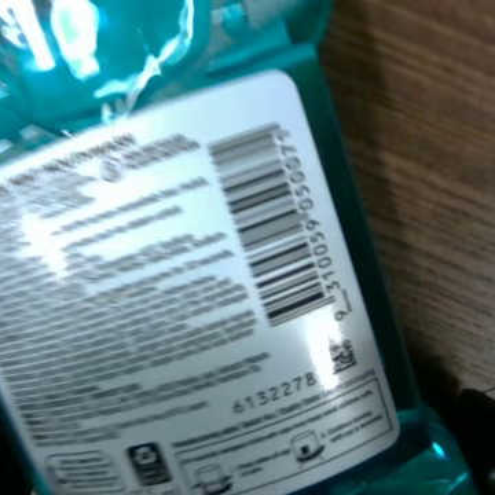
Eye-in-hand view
required lateral move for the white label - left
hand-cam up/down offset from the tool axis to the white label - 1.8 inches up
estimated depth of the white label - 2.3 inches
